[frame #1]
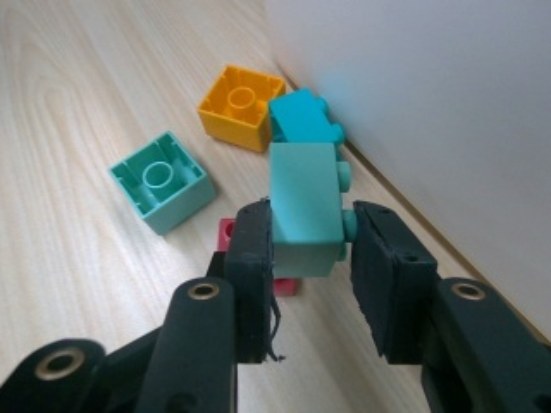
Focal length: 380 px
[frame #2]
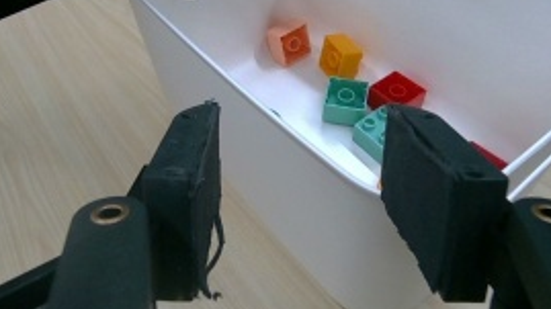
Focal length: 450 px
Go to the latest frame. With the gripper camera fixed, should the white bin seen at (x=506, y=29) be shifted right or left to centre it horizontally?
left
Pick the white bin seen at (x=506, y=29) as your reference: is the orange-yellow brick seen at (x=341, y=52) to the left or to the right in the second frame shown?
left
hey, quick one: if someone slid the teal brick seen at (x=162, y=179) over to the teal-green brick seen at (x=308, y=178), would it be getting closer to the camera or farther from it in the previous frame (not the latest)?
closer
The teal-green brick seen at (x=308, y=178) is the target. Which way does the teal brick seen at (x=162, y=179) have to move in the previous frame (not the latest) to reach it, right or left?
right
